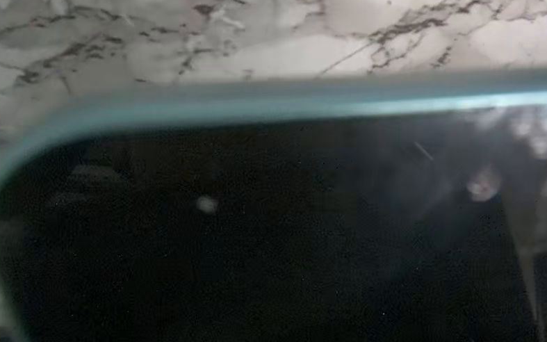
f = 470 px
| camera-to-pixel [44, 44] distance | 16.2cm |
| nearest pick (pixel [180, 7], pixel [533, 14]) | Pixel [180, 7] |
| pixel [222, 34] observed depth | 17.1cm |
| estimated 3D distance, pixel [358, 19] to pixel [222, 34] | 5.0cm |
